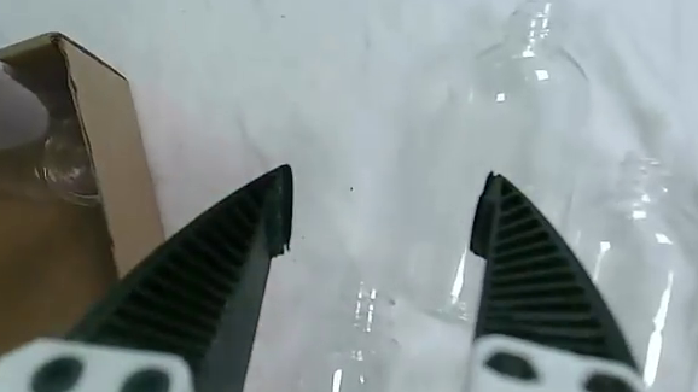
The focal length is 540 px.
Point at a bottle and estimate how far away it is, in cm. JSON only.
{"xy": [504, 111], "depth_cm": 22.4}
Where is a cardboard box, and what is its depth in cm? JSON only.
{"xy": [21, 264], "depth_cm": 23.1}
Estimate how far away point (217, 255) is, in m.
0.106
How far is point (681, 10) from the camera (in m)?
0.234
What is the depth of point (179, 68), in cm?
24.8
